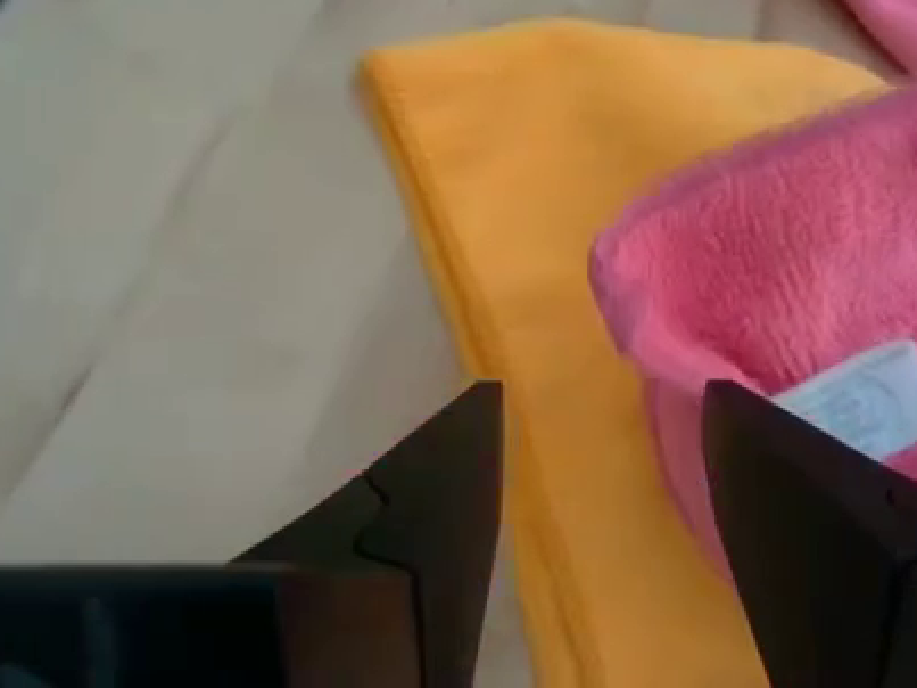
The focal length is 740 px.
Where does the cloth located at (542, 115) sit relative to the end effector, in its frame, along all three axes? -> left by 1.2 centimeters, up by 2.5 centimeters, forward by 12.5 centimeters
